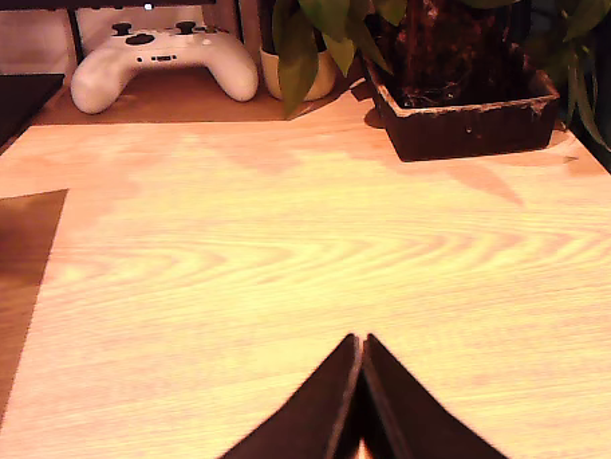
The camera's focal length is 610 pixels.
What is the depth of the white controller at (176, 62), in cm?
51.6
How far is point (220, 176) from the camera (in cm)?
44.5
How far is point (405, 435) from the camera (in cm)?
8.8
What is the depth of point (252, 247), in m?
0.373
